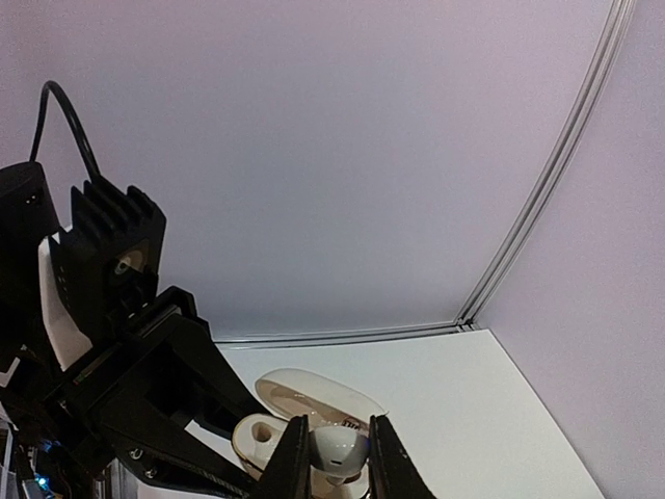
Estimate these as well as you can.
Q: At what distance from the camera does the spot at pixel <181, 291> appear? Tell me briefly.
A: Estimated at 0.172 m.
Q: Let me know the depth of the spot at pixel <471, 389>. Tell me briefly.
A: 0.569 m or so.
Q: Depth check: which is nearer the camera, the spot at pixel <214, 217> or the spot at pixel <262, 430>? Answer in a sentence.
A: I'd say the spot at pixel <262, 430>.
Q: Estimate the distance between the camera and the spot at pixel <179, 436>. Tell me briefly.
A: Somewhere near 0.110 m.
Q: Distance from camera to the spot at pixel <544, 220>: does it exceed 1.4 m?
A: Nope
